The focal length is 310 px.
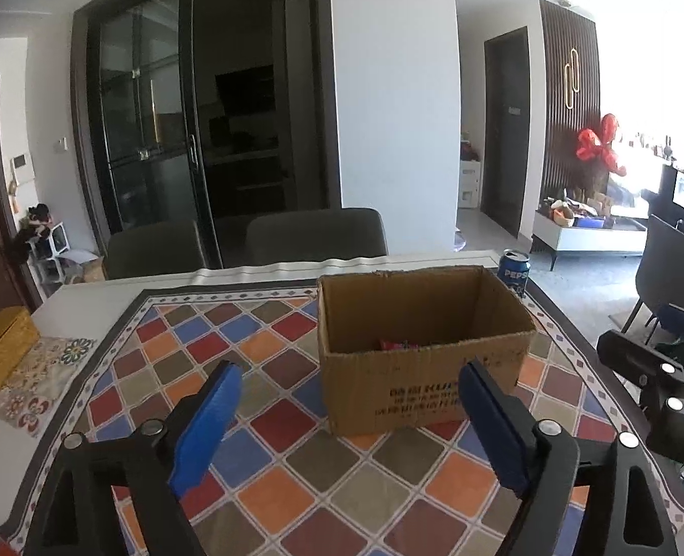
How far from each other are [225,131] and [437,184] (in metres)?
2.753

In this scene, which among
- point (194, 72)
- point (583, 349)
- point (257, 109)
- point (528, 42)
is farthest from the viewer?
point (257, 109)

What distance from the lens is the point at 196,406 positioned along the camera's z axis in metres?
0.085

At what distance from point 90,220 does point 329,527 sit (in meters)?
2.054

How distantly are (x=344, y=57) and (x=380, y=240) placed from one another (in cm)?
93.9

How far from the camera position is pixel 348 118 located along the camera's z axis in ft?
4.187

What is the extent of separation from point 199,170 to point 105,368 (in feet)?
4.176

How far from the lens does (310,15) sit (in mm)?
1103

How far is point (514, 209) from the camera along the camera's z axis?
9.123ft

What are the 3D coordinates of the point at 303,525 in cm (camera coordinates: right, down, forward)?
(-4.2, 25.8, 24.8)

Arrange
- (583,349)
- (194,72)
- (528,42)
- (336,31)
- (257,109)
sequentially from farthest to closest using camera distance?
(257,109) → (528,42) → (194,72) → (336,31) → (583,349)

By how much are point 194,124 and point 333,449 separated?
159.0 cm

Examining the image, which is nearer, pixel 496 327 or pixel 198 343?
pixel 496 327

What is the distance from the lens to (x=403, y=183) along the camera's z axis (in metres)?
1.440

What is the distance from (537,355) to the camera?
433 millimetres

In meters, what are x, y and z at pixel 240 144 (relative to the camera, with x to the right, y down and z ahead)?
(-1.166, -1.521, 3.183)

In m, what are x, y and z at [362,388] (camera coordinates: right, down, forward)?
(0.020, 0.110, 0.297)

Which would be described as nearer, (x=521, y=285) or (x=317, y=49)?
(x=521, y=285)

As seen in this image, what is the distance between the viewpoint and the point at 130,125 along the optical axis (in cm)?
131.5

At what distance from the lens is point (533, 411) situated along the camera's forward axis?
1.125ft

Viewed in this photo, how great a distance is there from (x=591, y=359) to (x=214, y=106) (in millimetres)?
3819

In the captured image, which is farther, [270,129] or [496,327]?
[270,129]

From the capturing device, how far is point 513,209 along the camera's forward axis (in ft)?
9.195
